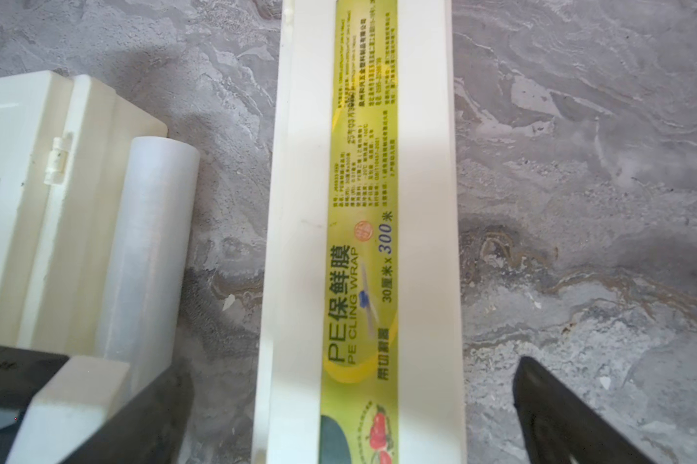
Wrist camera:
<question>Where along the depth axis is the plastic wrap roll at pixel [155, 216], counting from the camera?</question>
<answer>~9.2 in.</answer>
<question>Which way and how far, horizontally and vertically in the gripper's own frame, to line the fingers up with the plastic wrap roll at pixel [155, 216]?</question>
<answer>Left by 5.7 in, down by 1.3 in.</answer>
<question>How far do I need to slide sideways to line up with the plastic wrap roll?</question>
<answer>Left by 5.7 in.</answer>
